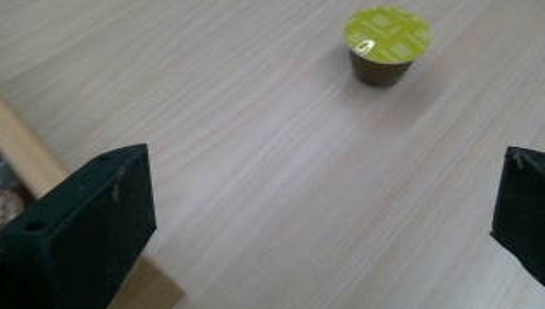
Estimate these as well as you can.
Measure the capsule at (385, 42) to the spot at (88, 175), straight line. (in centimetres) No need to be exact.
I get 19 cm.
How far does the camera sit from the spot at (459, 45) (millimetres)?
270 mm, roughly.
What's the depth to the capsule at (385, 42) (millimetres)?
Somewhere near 224 mm.
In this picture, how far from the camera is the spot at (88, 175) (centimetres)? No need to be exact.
8 cm from the camera.
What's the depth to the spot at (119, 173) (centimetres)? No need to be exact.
The camera is 8 cm from the spot at (119, 173).
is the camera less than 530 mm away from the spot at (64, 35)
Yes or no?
Yes.
